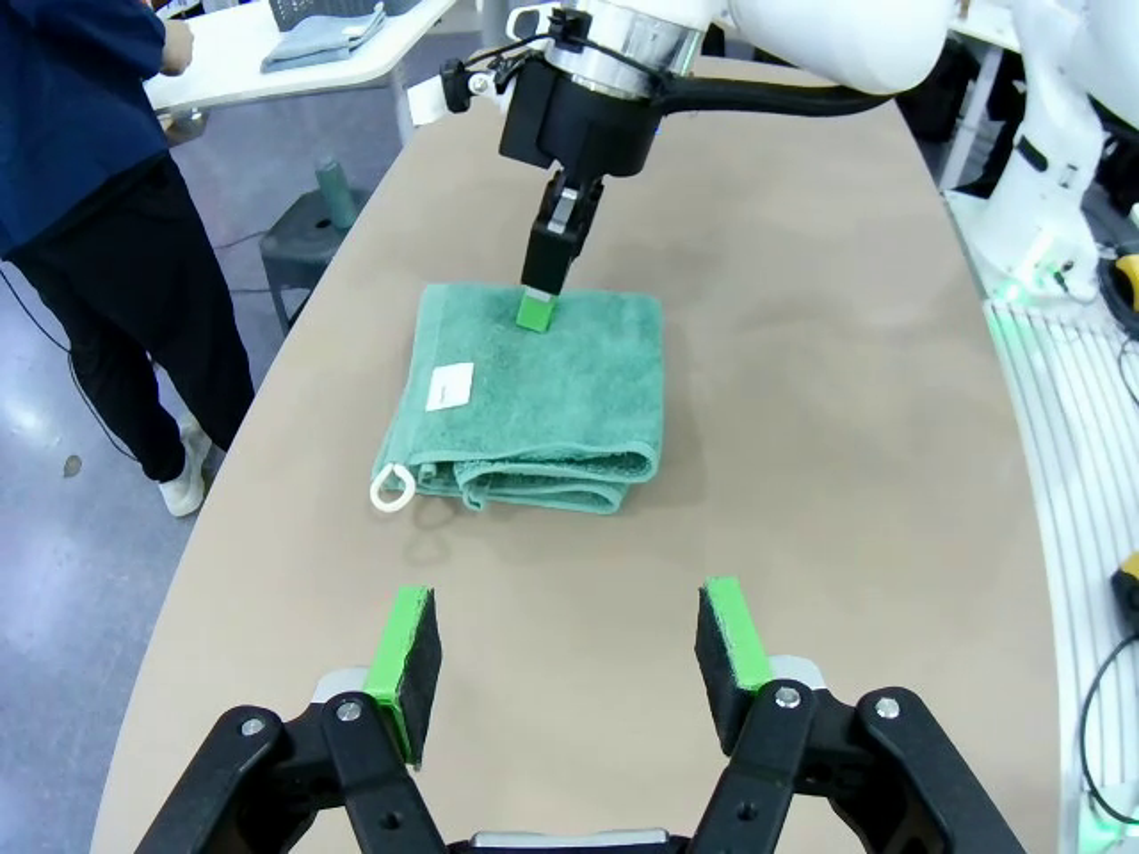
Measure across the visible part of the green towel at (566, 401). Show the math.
True size ≈ 17.4 cm
Endpoints: (403, 393), (663, 407)
Size in pixels = √((663 - 403)² + (407 - 393)²) = 260 px
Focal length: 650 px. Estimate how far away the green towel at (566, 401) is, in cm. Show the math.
Distance = focal length · true size / size in pixels = 650 · 17.4 / 260 = 43.5 cm
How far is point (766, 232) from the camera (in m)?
0.55
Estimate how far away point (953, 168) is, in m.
1.53
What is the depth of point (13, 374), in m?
1.76
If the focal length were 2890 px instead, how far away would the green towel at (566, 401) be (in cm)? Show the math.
Distance = focal length · true size / size in pixels = 2890 · 17.4 / 260 = 193.4 cm
